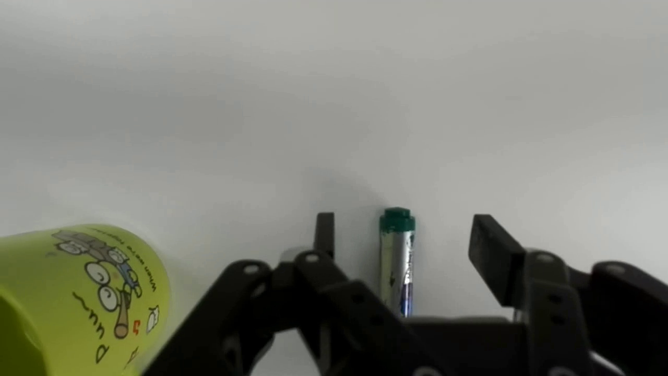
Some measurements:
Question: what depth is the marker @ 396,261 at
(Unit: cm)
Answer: 21.0 centimeters

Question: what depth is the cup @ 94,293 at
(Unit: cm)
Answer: 15.3 centimeters

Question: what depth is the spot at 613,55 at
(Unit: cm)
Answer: 22.1 centimeters

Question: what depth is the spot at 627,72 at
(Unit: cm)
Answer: 22.2 centimeters

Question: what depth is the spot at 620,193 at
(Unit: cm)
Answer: 22.6 centimeters

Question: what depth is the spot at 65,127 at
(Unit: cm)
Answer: 21.3 centimeters

